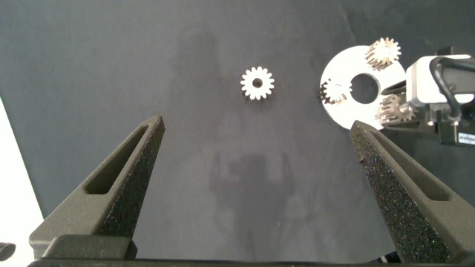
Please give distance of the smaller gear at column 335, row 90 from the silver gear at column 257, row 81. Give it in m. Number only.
0.12
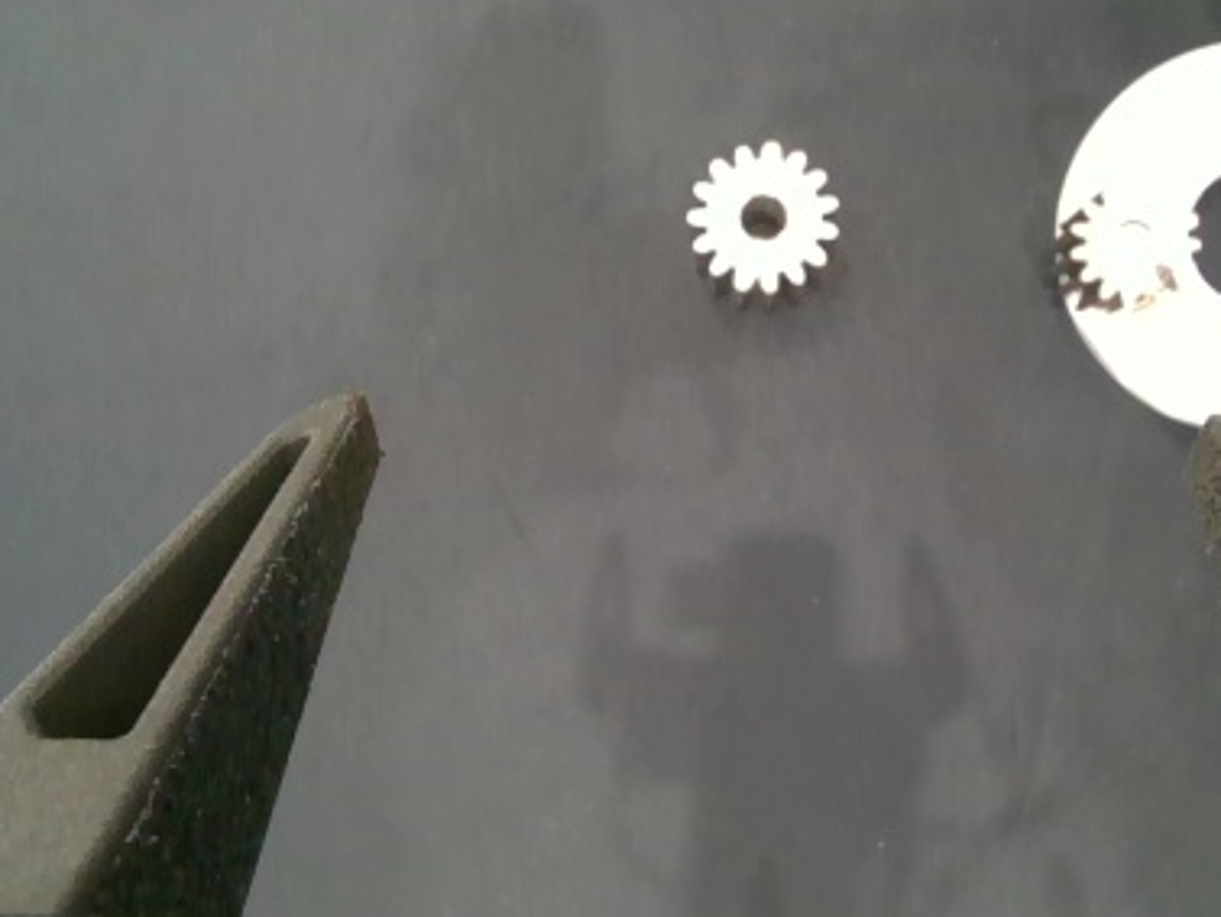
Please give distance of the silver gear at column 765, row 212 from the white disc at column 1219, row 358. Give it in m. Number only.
0.17
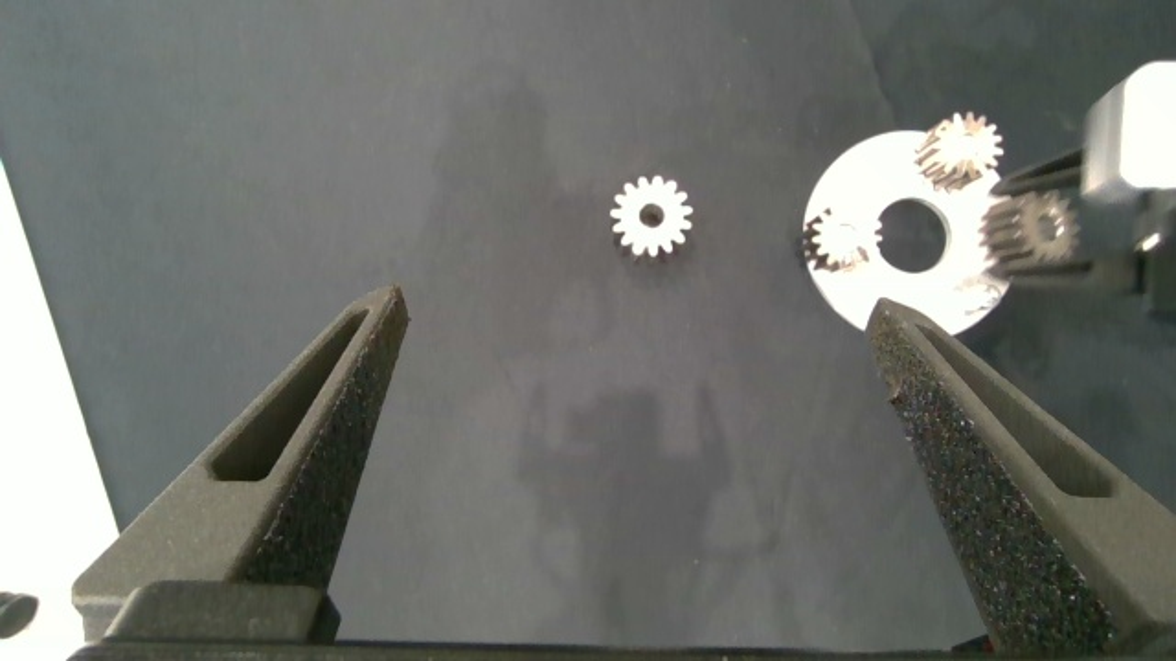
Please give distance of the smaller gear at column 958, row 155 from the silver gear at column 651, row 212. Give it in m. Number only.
0.20
